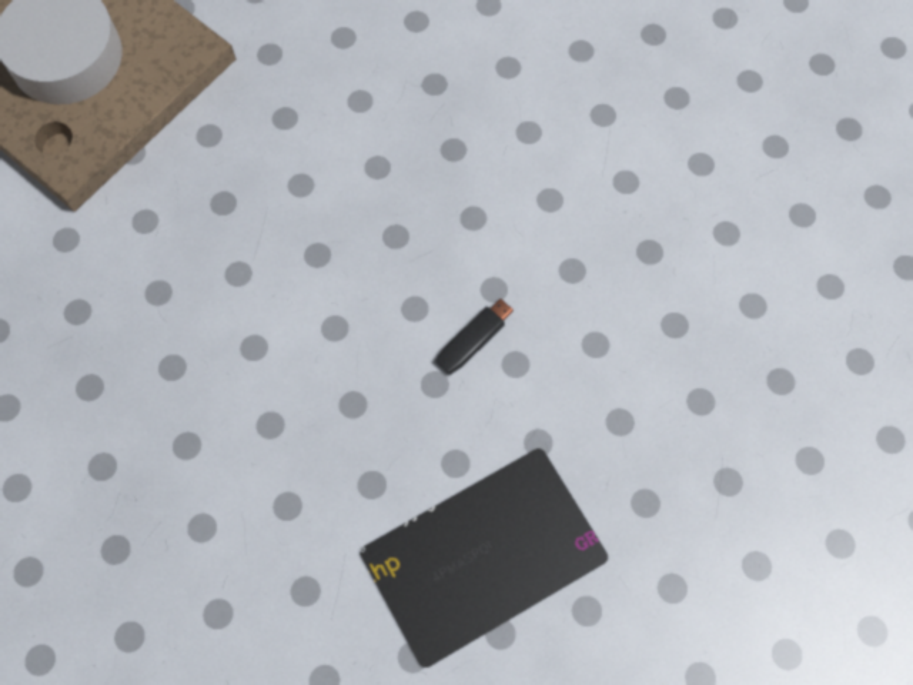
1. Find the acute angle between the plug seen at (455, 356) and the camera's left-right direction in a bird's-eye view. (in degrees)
46
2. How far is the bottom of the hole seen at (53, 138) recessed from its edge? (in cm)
1.1
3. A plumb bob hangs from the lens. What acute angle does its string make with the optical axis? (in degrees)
20
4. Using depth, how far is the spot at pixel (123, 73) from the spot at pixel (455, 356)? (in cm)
20.0
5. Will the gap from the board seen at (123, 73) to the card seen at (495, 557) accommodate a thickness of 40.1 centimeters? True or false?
False.
